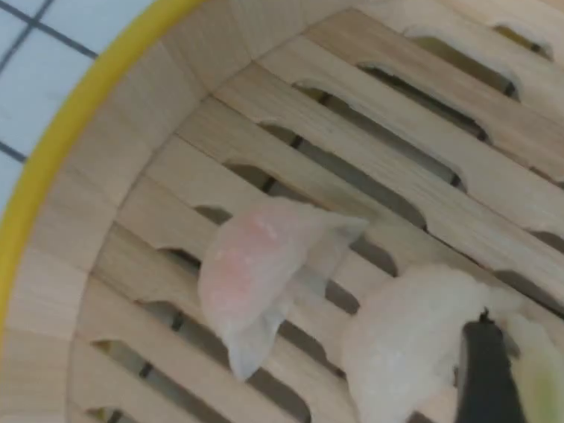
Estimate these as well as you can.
From where the picture was taken, the spot at (103, 408) is about 170 millimeters away.
The range from the camera to the spot at (298, 364) is 167 millimeters.
The spot at (399, 147) appears at a camera distance of 175 millimeters.
Taking the spot at (191, 336) as the reference, the spot at (48, 23) is farther away by 65 millimeters.
By my estimate, the spot at (59, 76) is 233 millimeters from the camera.
Measured from the camera, the spot at (419, 68) is 177 millimeters away.
The straight-line distance between the spot at (298, 364) and the spot at (103, 408) is 48 millimeters.
